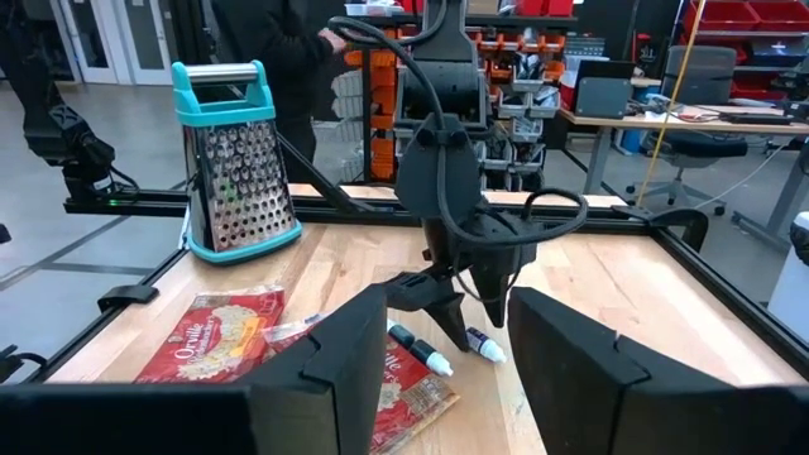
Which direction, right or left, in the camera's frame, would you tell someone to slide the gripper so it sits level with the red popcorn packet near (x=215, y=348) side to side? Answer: left
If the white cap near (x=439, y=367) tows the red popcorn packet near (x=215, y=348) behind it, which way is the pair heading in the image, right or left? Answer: right
